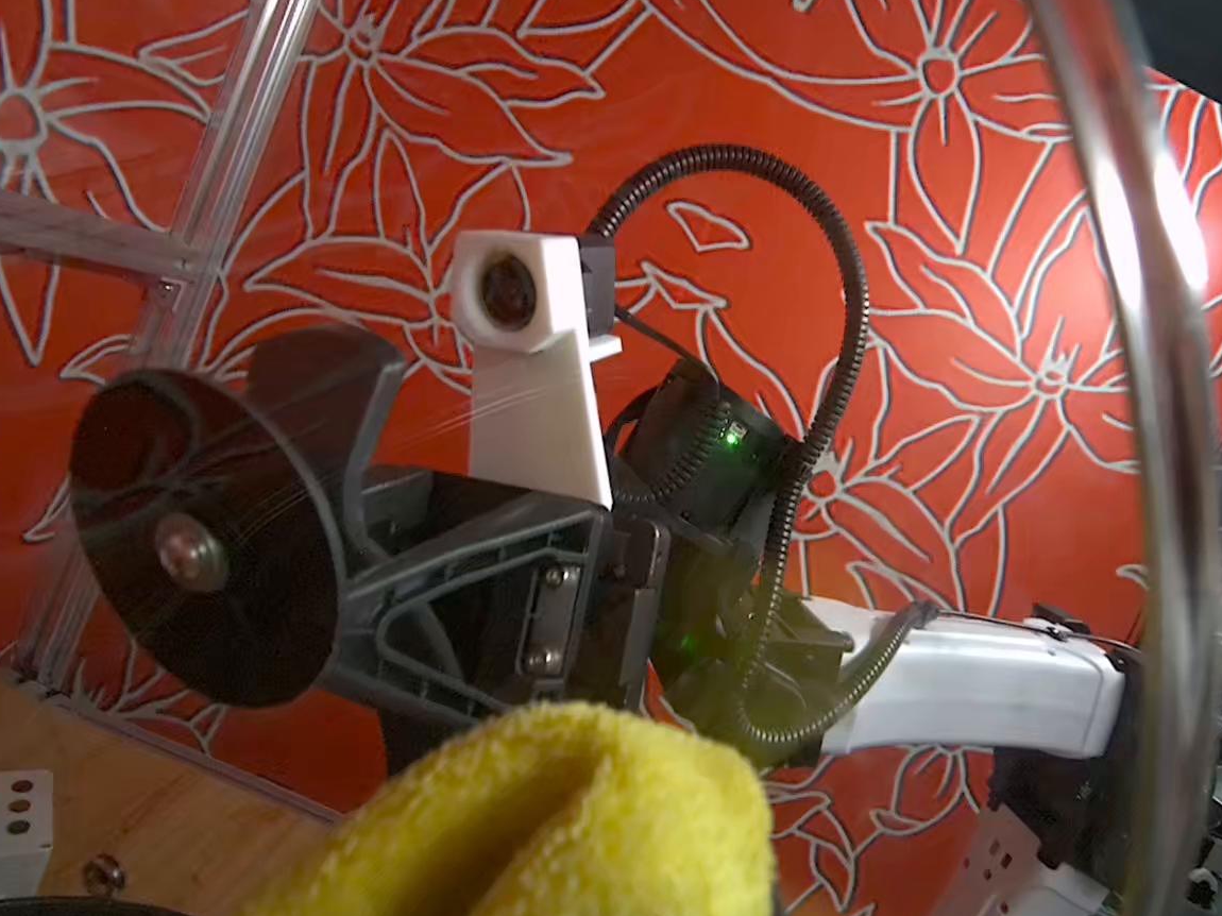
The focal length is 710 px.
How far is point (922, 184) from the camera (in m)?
0.69
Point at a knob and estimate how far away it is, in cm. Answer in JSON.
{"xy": [199, 546], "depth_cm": 12.9}
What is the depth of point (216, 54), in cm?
63.7
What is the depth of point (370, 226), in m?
0.70
